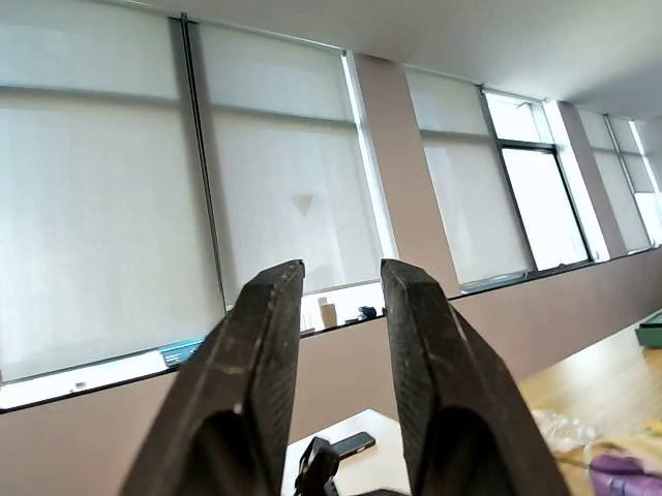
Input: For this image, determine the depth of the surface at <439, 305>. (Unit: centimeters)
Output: Around 6.7 centimeters.
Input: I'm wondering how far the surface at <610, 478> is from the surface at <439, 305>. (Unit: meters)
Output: Estimated: 0.651 meters.
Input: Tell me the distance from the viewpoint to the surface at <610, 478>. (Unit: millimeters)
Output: The camera is 468 millimeters from the surface at <610, 478>.
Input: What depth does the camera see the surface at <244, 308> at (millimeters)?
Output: 66 millimeters.
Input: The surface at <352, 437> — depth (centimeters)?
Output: Roughly 89.0 centimeters.
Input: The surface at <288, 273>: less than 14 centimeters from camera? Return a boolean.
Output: true
